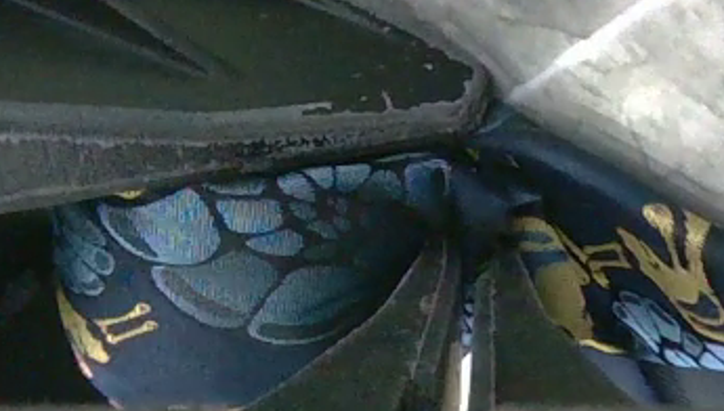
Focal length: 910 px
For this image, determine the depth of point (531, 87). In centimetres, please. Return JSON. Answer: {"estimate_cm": 13}
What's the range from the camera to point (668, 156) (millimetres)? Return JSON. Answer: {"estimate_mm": 115}
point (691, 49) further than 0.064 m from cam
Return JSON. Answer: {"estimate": true}
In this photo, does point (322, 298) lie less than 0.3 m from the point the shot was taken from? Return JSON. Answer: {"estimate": true}
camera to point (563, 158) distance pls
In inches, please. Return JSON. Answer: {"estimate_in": 5}
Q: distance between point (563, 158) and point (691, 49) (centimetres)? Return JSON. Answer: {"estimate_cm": 3}
